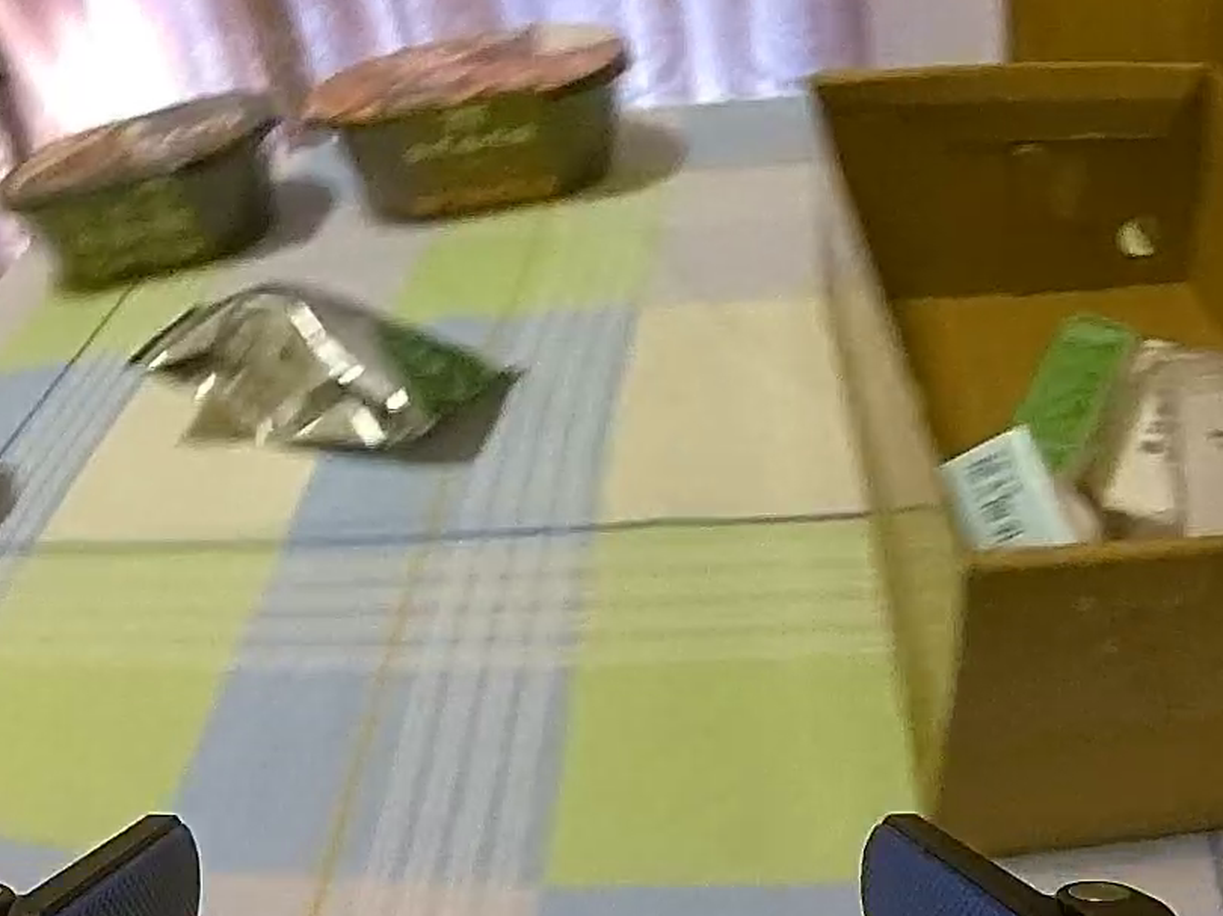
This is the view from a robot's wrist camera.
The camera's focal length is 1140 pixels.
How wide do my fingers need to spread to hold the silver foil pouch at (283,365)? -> around 7.5 cm
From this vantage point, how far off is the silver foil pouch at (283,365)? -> around 54.1 cm
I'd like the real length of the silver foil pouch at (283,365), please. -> around 18.9 cm
